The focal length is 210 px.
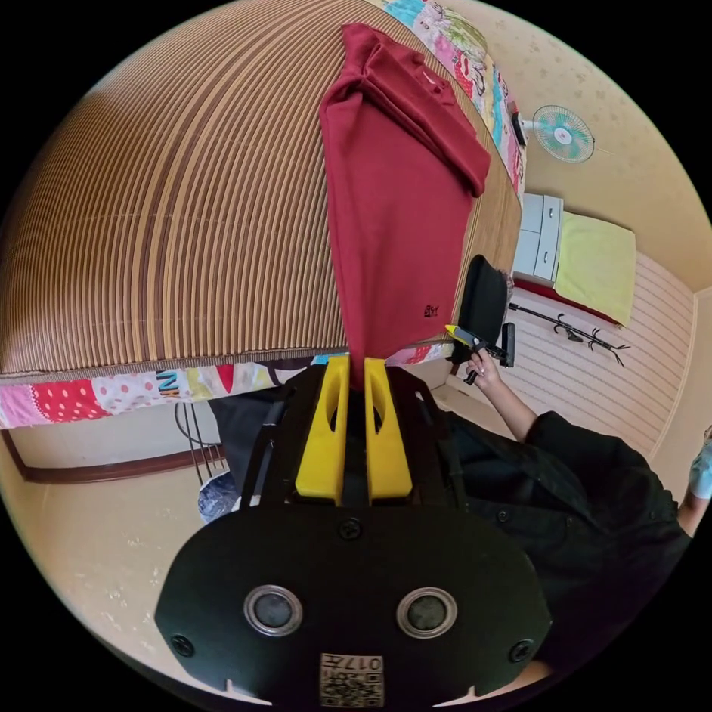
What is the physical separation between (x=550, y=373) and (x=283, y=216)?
3.42 meters

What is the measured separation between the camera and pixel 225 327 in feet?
0.82

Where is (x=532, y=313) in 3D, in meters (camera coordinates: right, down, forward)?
(2.279, -0.576, 2.160)

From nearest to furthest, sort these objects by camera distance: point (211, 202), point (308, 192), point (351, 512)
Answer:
point (351, 512)
point (211, 202)
point (308, 192)

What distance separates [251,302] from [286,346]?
0.09 m

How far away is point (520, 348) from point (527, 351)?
0.12 meters

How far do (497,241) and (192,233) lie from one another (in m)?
1.18

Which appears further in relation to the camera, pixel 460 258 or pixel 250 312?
pixel 460 258

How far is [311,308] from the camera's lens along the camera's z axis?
0.33m

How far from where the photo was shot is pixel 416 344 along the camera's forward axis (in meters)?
0.60

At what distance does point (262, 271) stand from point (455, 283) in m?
0.58

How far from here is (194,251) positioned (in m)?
0.19

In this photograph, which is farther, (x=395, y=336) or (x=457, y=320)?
(x=457, y=320)

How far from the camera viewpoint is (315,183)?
0.25 m

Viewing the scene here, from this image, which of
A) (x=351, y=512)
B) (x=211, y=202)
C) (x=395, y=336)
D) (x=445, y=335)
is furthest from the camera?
(x=445, y=335)

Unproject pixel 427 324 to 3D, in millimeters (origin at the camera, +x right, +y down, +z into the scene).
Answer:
(201, -90, 579)

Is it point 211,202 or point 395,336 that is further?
point 395,336

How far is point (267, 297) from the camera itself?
0.920 feet

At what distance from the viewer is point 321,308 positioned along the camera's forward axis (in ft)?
1.14

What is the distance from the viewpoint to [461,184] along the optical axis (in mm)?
454

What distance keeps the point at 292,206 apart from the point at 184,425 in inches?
50.23

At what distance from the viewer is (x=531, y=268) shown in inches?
68.70

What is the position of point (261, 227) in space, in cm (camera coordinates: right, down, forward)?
(-12.5, -16.8, 23.6)
